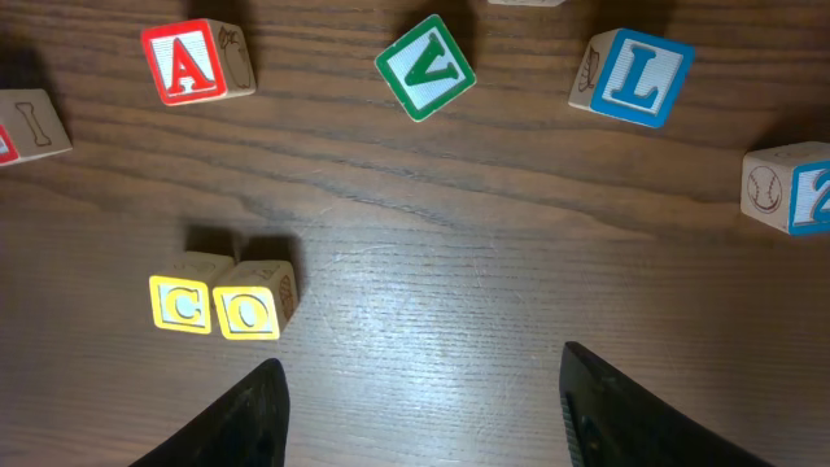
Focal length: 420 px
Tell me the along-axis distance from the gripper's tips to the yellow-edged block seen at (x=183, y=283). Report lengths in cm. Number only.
10.0

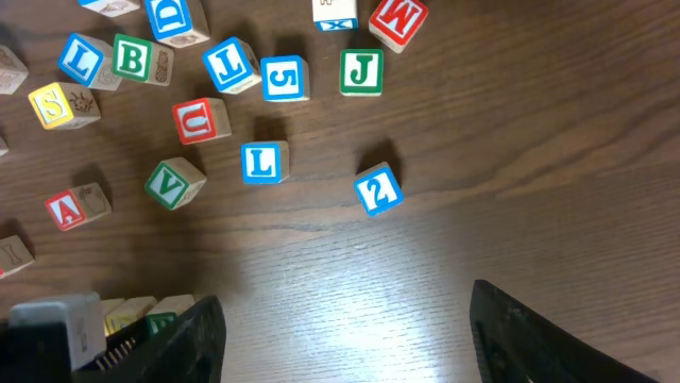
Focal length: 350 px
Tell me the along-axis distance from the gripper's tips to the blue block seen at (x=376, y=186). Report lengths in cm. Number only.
16.4

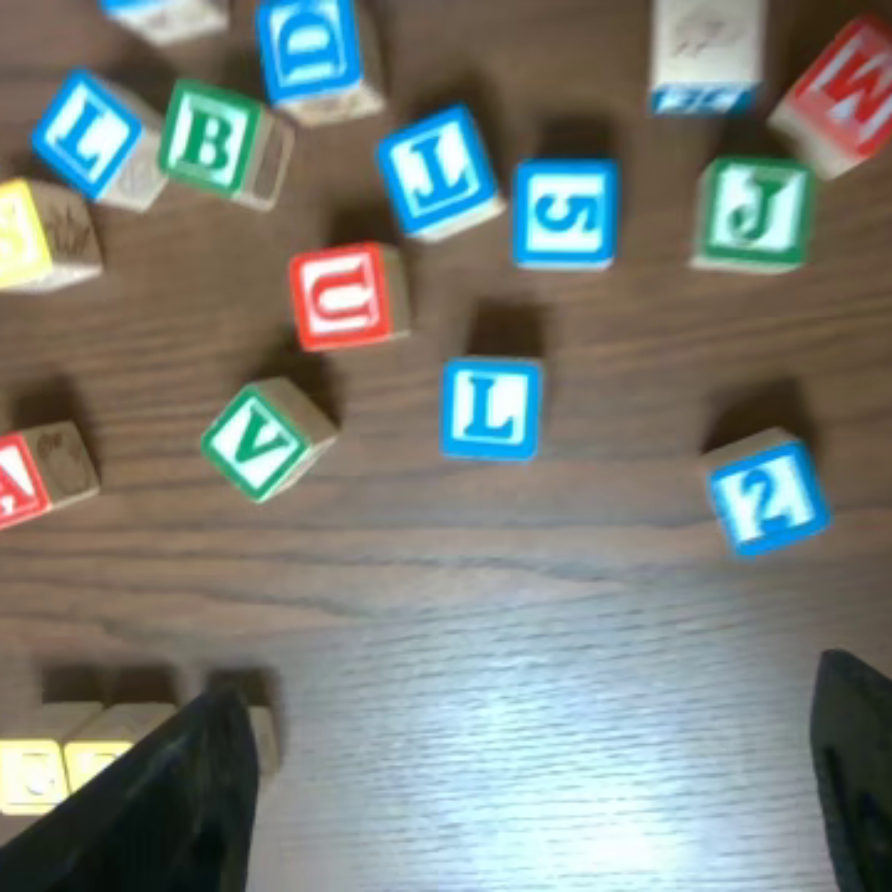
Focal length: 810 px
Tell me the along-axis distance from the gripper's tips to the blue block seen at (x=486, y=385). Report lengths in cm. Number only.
16.8

